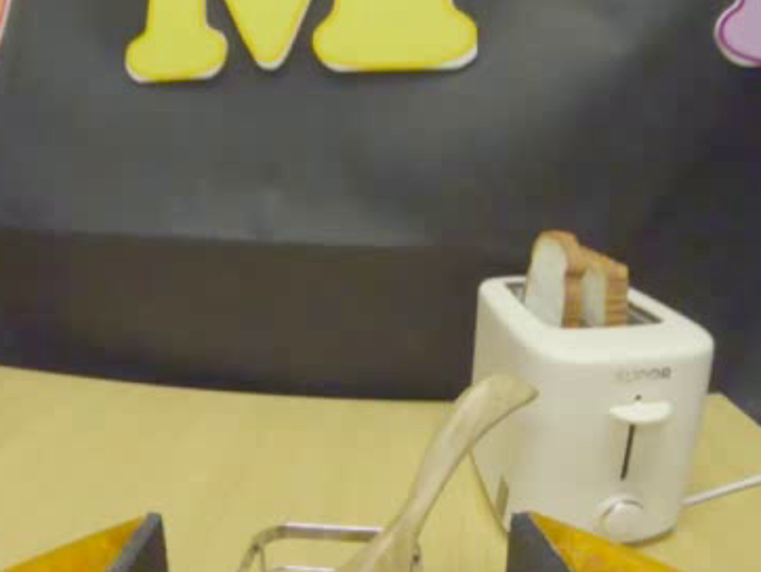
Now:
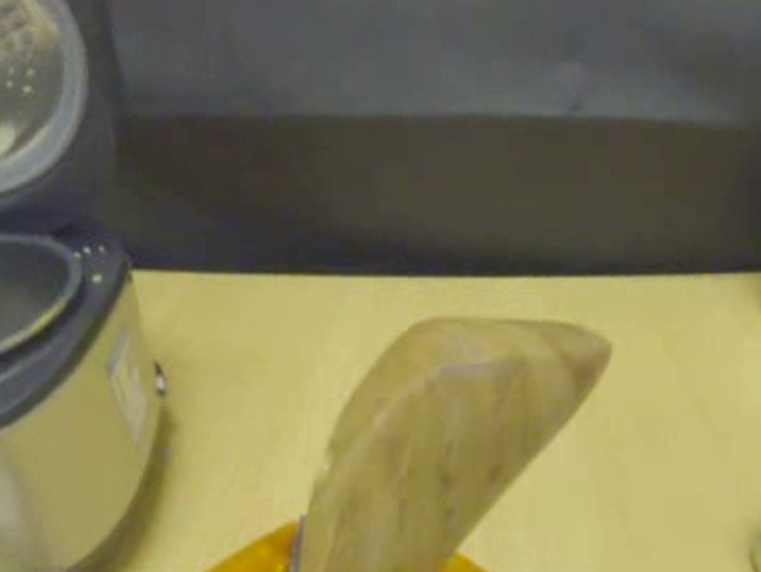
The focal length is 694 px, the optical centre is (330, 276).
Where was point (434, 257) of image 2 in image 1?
[153, 369]
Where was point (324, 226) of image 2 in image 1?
[64, 332]
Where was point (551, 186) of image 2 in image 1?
[250, 305]
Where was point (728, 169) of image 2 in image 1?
[429, 293]
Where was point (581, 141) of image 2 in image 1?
[275, 262]
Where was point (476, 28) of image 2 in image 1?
[188, 154]
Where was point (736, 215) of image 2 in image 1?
[442, 342]
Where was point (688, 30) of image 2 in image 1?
[381, 151]
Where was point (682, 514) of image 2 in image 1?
out of view
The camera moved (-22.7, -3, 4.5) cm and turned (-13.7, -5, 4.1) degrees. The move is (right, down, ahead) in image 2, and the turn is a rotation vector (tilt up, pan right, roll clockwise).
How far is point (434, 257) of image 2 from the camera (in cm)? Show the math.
Match in image 1: (153, 369)
Lens distortion: too large to triangulate
Depth by eye ~ 69.3 cm
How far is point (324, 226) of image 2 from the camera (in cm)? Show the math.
Match in image 1: (64, 332)
Lens distortion: too large to triangulate
Depth by eye ~ 70.8 cm
